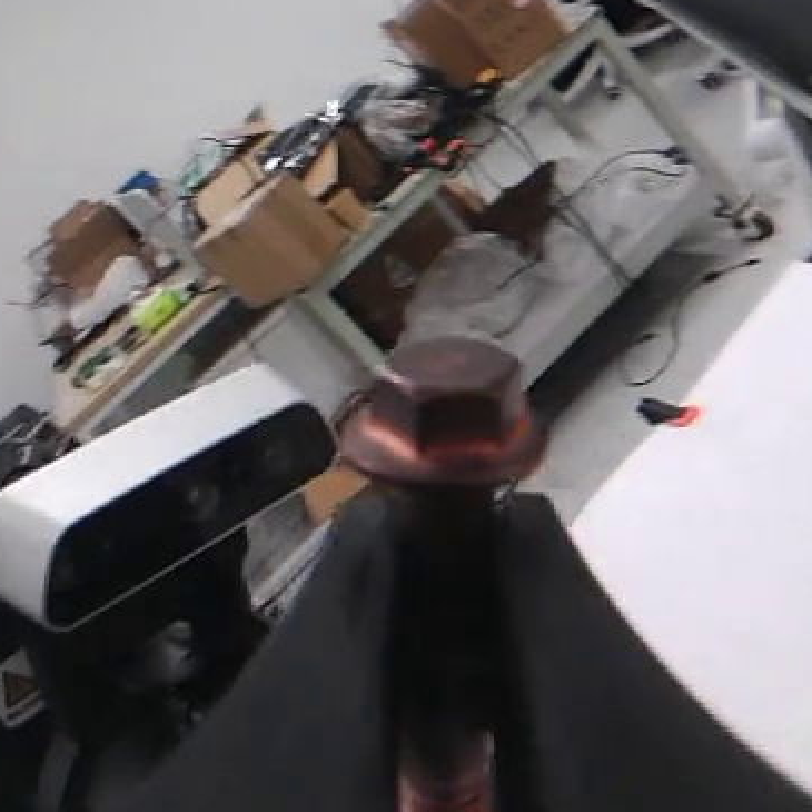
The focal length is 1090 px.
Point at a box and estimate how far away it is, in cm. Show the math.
Pixel: (279, 239)
Edges: (230, 283), (319, 202)
Size in pixels = √((319 - 230)² + (283 - 202)²) = 120 px
Real size ≈ 24.6 cm
Distance from the camera = focal length × real size / size in pixels = 1090 × 24.6 / 120 = 223.4 cm
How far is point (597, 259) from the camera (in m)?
2.376
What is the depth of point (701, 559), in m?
0.631
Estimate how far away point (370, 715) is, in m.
0.075
